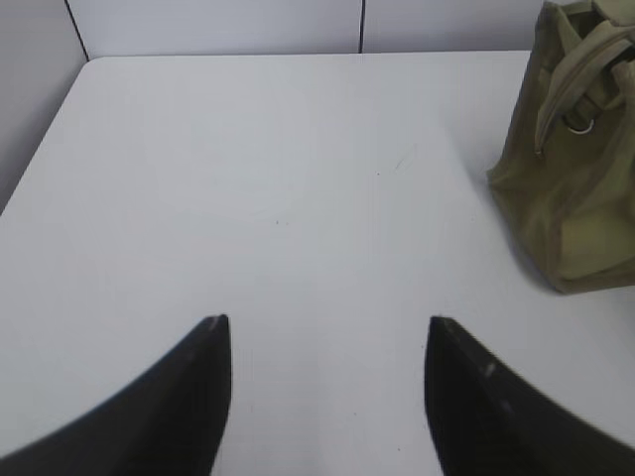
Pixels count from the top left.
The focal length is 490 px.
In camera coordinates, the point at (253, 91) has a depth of 0.63 m.
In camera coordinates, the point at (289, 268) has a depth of 0.44 m.
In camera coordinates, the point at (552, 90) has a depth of 0.37 m.
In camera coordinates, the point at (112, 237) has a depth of 0.46 m.
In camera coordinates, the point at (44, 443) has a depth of 0.07 m.
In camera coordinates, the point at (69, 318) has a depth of 0.40 m.
